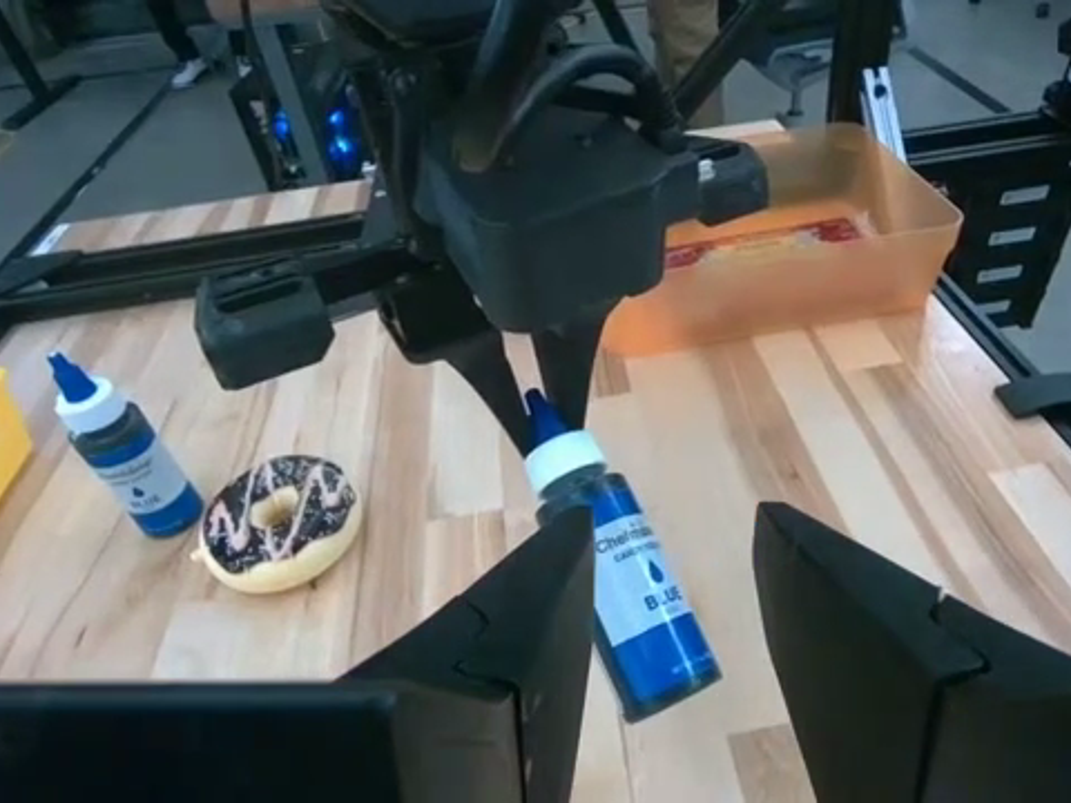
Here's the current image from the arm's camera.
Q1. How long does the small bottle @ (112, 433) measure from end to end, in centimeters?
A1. Looks like 11.6 centimeters.

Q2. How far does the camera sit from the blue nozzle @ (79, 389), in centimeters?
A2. 35.5 centimeters or so.

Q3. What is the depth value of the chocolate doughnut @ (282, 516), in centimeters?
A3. The camera is 38.6 centimeters from the chocolate doughnut @ (282, 516).

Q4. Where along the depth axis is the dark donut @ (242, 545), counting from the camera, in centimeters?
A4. About 36.3 centimeters from the camera.

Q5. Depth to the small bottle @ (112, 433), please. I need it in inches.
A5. The depth is 14.4 inches.

